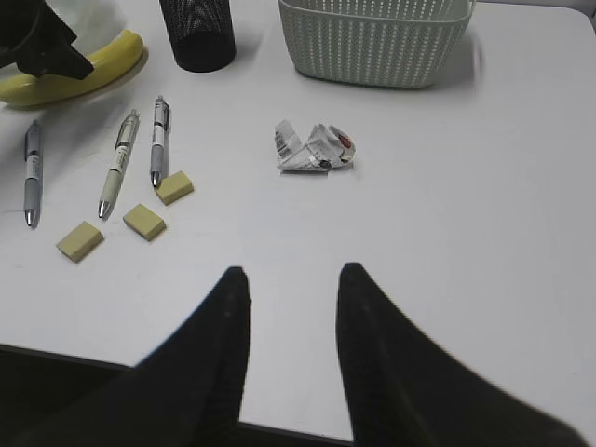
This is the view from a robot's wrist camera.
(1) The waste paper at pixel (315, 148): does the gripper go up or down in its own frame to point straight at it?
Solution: down
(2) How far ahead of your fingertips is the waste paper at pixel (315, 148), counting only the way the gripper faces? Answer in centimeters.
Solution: about 31.7cm
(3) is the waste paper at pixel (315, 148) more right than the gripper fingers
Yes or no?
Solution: yes
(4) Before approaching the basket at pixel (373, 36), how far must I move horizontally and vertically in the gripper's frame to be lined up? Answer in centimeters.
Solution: 8.5cm right, 3.8cm up
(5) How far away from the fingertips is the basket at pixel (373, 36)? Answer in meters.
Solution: about 0.395m
